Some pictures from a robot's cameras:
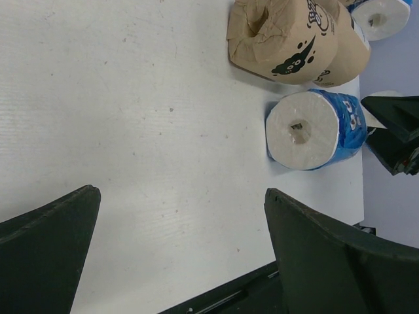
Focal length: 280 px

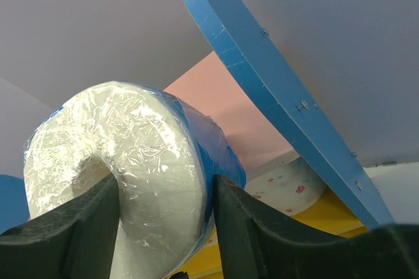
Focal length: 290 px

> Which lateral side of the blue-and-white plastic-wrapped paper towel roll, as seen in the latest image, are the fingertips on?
Right
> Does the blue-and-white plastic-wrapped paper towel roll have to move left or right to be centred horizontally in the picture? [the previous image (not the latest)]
Left
